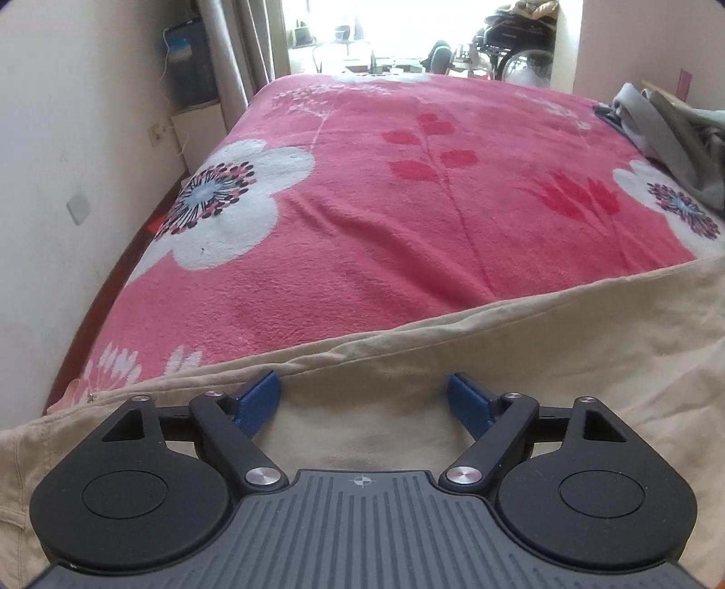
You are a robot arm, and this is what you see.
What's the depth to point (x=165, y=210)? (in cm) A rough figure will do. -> Its depth is about 117 cm.
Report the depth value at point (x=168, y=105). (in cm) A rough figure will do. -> Close to 109 cm.
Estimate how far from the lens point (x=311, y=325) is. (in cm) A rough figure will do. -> 19 cm from the camera.
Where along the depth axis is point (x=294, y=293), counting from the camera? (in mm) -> Maybe 206 mm.
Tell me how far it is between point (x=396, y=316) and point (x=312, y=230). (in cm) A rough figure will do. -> Estimated: 10 cm.
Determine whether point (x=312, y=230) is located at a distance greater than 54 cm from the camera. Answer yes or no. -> No
